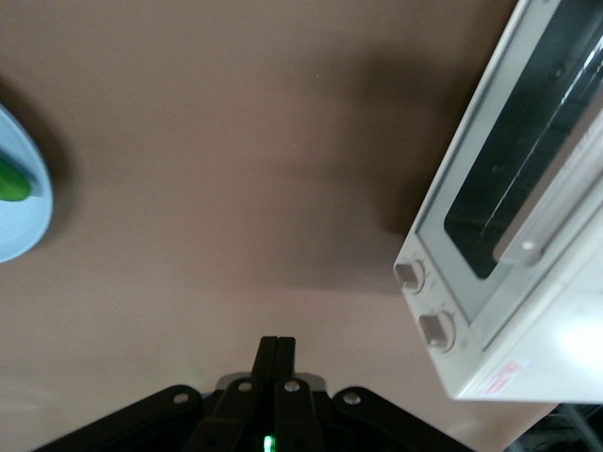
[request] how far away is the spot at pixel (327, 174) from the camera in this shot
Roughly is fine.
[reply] 0.40 meters, roughly.
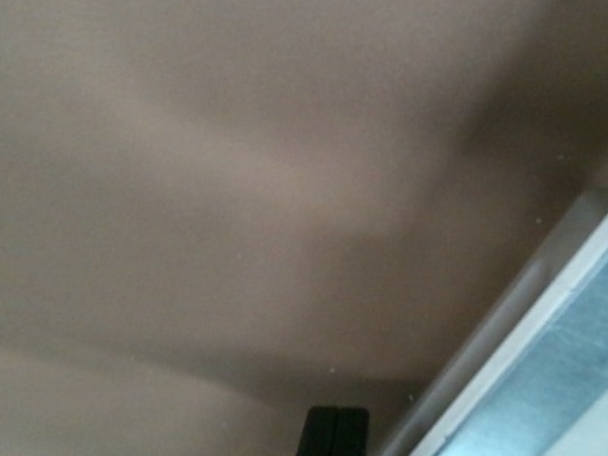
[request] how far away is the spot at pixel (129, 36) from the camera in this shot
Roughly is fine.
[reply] 0.13 meters, roughly.
